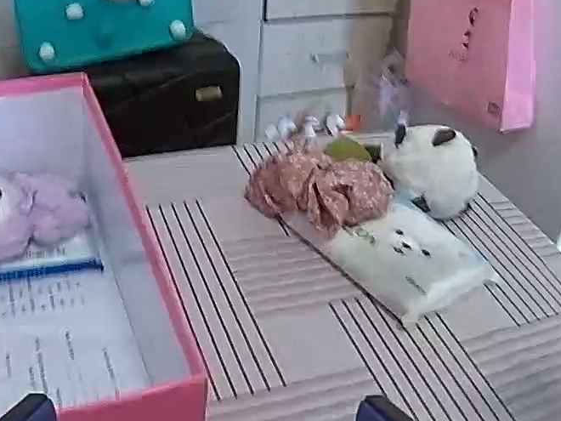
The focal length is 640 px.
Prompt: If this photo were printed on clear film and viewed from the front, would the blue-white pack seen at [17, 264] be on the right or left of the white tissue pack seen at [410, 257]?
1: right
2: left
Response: 2: left

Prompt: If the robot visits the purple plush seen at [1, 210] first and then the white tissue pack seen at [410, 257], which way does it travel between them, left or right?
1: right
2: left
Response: 1: right

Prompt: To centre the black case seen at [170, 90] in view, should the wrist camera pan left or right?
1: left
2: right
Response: 1: left

